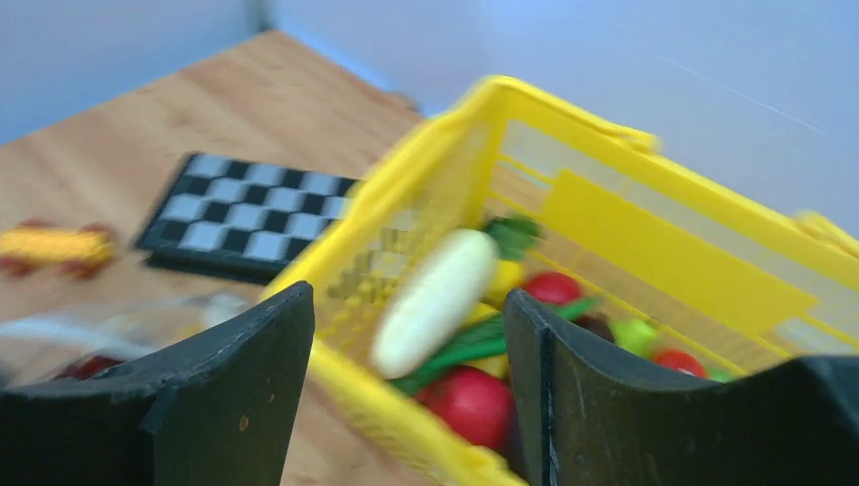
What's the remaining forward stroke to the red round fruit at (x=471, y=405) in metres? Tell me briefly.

Around 0.043 metres forward.

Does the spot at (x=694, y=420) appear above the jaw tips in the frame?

No.

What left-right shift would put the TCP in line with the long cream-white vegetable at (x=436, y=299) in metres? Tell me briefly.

Approximately 0.015 metres to the right.

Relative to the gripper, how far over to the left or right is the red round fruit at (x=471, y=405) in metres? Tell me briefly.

Just about 0.044 metres to the right.

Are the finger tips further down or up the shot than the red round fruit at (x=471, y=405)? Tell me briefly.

The finger tips are further up in the shot.

